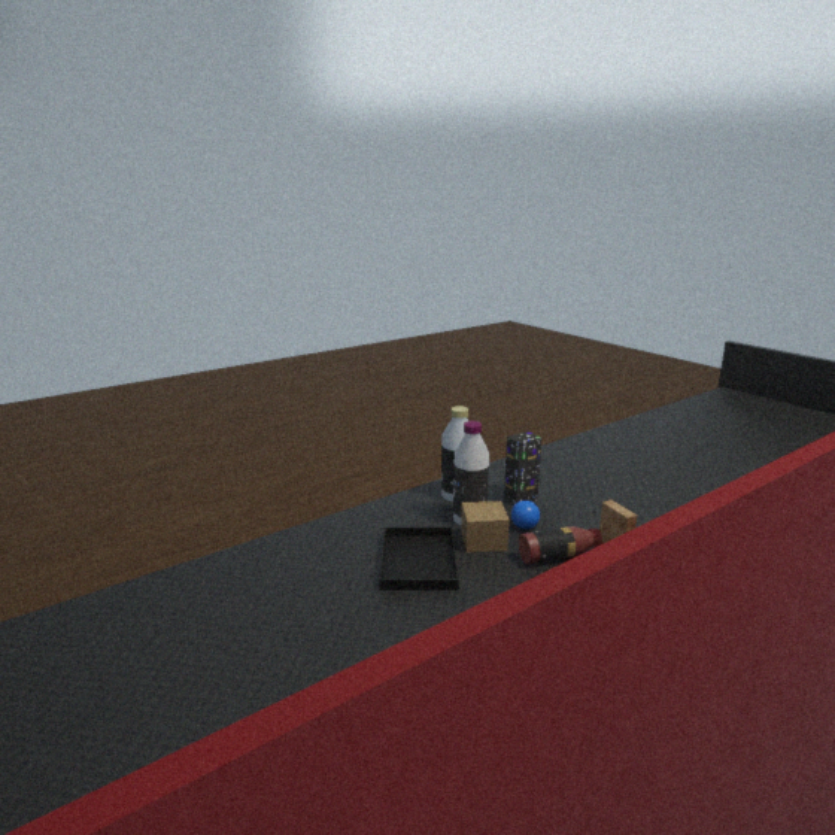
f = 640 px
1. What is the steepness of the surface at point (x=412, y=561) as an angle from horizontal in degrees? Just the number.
0
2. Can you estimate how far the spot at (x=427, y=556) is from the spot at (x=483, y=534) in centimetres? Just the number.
9.6
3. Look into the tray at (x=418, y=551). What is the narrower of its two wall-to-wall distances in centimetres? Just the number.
10.9
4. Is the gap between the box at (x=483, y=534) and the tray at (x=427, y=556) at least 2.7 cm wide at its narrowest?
no
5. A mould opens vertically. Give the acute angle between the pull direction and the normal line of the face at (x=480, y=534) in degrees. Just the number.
90
